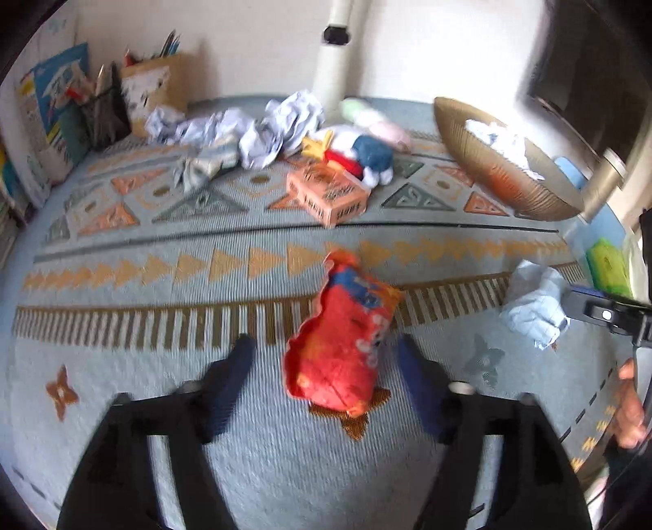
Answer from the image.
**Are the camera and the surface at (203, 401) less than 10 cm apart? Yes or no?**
yes

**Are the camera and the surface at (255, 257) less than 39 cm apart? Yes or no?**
yes

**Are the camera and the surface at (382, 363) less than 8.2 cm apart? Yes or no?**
no

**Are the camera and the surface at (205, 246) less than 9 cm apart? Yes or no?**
no

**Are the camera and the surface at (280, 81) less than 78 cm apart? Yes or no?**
yes

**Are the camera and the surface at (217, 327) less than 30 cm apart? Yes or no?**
yes

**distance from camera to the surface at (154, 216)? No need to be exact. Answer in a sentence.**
The depth is 18 cm.

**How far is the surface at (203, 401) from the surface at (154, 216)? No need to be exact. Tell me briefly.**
Estimated: 18 cm.

